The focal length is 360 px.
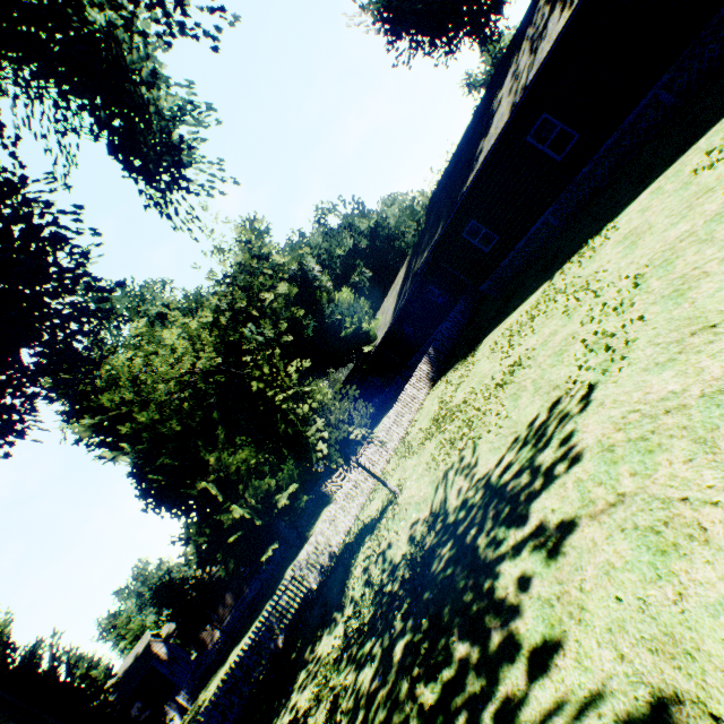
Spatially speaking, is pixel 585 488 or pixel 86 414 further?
pixel 86 414

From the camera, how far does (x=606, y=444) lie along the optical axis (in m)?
4.79

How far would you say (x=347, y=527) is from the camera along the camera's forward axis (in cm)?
1570

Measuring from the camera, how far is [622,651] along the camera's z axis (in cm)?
303

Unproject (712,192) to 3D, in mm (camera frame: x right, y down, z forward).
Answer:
(6238, -3013, 6449)

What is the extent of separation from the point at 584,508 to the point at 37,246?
68.1 feet

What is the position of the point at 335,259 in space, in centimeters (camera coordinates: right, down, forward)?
(-308, -1188, 4200)

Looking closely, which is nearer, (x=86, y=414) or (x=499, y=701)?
(x=499, y=701)

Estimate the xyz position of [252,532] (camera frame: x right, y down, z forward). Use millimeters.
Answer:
(-7718, 12037, 25594)

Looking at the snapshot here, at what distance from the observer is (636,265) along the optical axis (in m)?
7.31

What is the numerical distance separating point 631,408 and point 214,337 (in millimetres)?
34009

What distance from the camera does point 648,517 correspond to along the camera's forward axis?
358 centimetres

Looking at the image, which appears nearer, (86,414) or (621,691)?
(621,691)

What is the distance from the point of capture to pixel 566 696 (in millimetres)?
3213

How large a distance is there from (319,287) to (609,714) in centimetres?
3596

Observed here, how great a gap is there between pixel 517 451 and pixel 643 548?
12.0ft

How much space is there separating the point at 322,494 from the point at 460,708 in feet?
96.0

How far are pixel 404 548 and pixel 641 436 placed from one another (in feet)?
23.5

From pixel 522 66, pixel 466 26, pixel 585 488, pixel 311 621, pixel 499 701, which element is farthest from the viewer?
pixel 466 26

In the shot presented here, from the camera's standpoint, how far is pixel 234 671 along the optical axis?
12547mm

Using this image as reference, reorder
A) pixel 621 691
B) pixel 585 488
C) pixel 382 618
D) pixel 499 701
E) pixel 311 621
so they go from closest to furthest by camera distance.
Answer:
pixel 621 691, pixel 499 701, pixel 585 488, pixel 382 618, pixel 311 621

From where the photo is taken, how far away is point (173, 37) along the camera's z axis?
39.0ft

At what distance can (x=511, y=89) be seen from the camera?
13.7 metres
